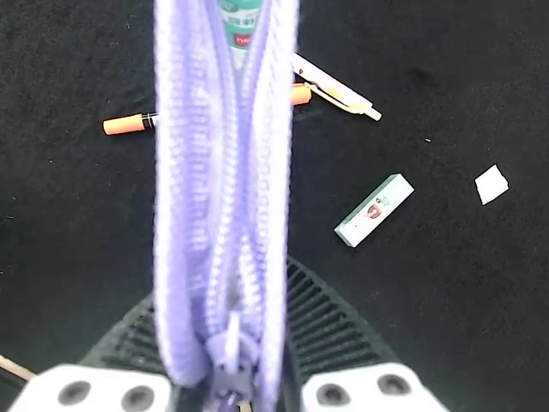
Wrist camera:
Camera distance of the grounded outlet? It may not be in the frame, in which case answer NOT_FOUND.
NOT_FOUND

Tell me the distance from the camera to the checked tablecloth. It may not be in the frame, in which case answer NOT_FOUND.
NOT_FOUND

